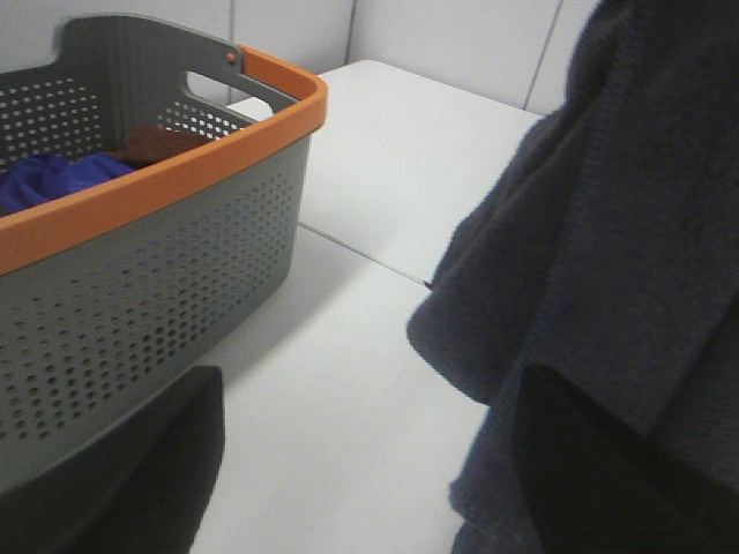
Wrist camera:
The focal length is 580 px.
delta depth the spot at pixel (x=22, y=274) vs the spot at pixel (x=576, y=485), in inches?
~7.4 inches

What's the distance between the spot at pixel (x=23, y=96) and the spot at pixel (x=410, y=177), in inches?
~17.6 inches

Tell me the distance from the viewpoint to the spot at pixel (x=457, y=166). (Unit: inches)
~32.5 inches

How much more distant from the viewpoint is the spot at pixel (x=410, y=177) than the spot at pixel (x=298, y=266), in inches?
~7.7 inches

